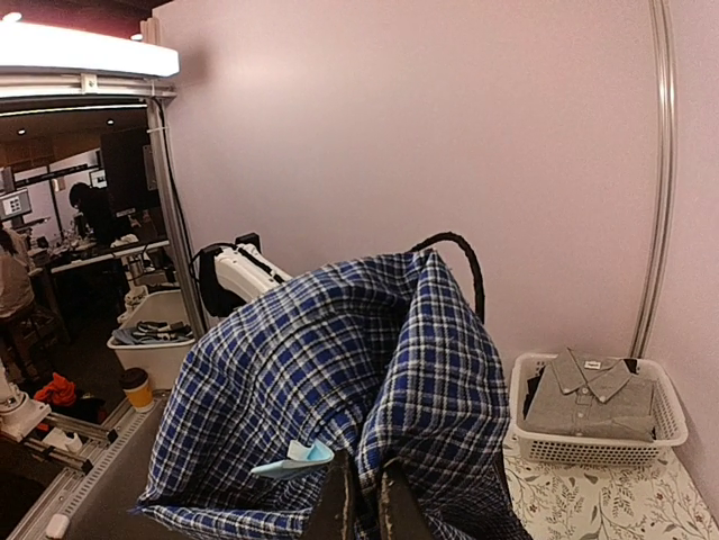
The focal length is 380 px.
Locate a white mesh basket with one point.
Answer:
[663, 433]

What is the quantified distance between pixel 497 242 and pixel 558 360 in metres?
0.280

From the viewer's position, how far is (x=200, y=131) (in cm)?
70.4

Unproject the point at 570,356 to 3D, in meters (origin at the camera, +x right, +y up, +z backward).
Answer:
(0.429, -0.181, -0.696)

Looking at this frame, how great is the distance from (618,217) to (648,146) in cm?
16.3

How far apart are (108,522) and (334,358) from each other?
0.820 m

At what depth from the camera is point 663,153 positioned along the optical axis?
58.1 cm

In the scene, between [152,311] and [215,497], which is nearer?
[215,497]

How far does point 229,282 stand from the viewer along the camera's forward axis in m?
0.511

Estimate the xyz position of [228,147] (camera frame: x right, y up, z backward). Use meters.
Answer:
(-0.267, 0.240, -0.711)

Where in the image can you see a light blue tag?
(290,459)

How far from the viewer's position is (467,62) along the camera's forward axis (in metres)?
0.598

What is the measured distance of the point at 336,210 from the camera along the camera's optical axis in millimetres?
729

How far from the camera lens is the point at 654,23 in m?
0.492

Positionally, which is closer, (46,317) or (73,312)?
(46,317)

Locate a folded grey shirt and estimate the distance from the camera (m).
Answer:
(590, 394), 0.606 m

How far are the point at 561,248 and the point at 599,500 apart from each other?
0.484 m

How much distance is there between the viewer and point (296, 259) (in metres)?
0.776

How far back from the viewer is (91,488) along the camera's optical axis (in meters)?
0.605

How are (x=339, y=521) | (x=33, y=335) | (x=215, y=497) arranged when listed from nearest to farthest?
(x=339, y=521), (x=215, y=497), (x=33, y=335)
